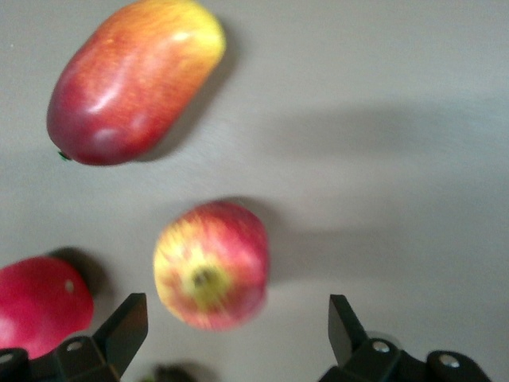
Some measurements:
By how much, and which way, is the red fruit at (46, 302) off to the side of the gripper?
left by 12.3 centimetres

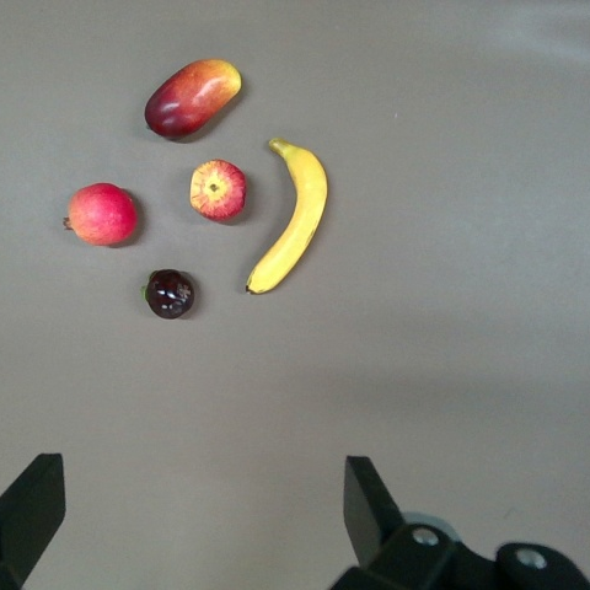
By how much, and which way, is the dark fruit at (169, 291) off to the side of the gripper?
left by 6.8 centimetres

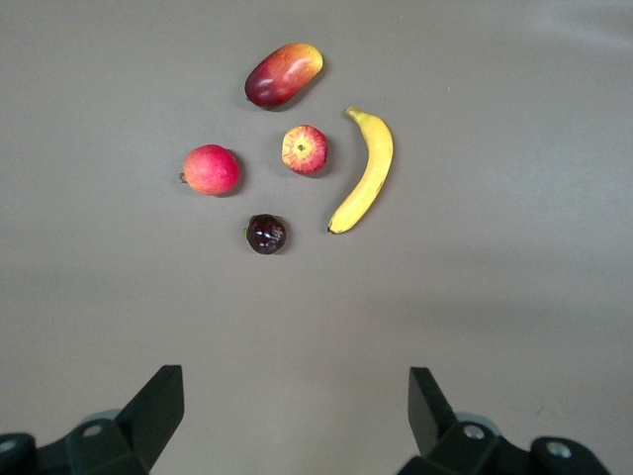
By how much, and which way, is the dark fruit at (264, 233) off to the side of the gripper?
left by 7.1 centimetres

